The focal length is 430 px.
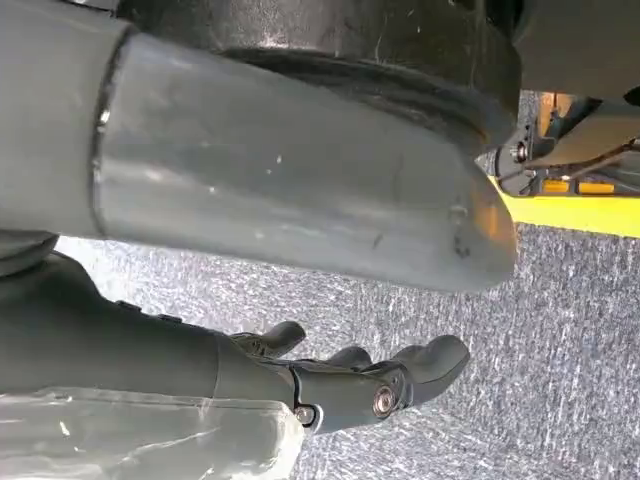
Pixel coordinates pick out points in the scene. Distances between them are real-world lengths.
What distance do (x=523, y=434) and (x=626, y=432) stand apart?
7.3 centimetres

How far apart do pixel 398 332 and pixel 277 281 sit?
18.5cm

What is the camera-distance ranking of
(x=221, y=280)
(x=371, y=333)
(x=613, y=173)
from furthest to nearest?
(x=221, y=280)
(x=371, y=333)
(x=613, y=173)

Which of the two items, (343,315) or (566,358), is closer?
(566,358)

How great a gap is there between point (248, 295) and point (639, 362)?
1.437 feet

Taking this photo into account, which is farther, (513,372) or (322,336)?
(322,336)

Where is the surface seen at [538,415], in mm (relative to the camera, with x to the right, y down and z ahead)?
(169, 136, 320)

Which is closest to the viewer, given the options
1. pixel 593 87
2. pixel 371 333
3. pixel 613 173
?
pixel 593 87

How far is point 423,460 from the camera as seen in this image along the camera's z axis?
1.287 feet

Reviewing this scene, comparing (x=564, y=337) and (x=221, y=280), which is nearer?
(x=564, y=337)

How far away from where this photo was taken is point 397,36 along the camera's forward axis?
2.44 inches

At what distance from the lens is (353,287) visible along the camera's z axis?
45.6 centimetres

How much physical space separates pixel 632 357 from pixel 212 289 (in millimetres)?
522

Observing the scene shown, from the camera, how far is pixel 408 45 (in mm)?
63

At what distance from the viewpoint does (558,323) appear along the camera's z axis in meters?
0.31

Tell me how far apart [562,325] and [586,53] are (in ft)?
0.86

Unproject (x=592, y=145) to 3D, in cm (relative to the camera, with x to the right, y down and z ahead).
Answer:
(13.9, -4.8, 21.0)

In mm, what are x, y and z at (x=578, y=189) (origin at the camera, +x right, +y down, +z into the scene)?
(189, -37, 302)

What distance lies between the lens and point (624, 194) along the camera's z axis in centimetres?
28.2

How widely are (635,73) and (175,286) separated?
2.301ft

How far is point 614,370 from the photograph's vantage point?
285 millimetres

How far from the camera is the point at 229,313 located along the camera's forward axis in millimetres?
616

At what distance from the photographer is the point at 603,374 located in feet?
0.95
